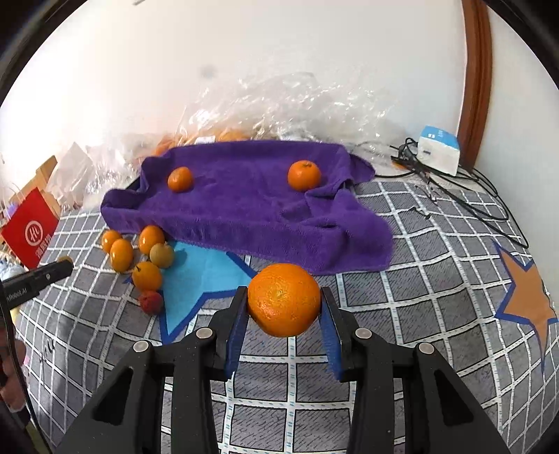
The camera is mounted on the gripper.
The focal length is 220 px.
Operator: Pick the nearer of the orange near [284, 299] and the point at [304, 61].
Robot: orange near [284, 299]
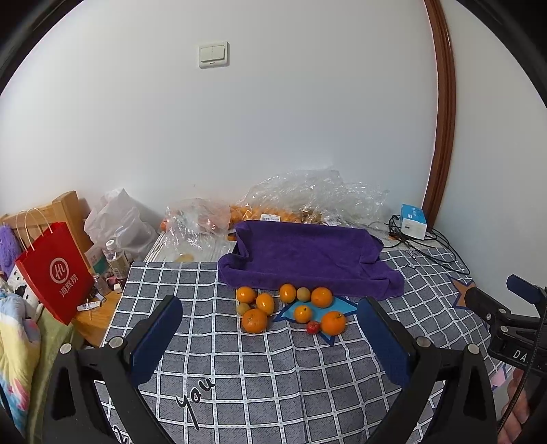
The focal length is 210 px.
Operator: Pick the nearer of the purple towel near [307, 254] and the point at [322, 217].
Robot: purple towel near [307, 254]
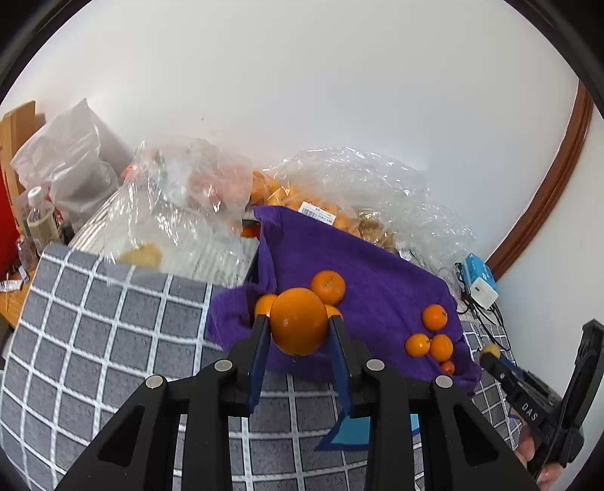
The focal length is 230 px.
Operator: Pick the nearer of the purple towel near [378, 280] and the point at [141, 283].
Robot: point at [141, 283]
